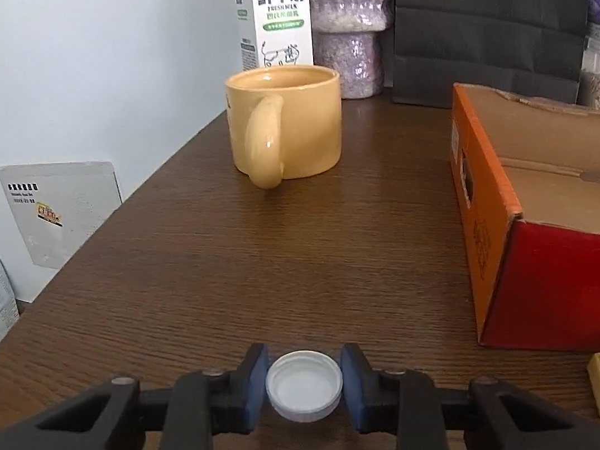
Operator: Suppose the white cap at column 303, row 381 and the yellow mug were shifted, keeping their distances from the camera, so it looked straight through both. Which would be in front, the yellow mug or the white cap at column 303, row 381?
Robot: the white cap
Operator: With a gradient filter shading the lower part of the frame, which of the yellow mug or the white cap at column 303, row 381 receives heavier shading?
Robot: the white cap
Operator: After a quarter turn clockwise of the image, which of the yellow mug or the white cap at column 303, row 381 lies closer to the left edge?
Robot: the white cap
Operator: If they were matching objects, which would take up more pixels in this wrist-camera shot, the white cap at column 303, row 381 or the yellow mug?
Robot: the white cap
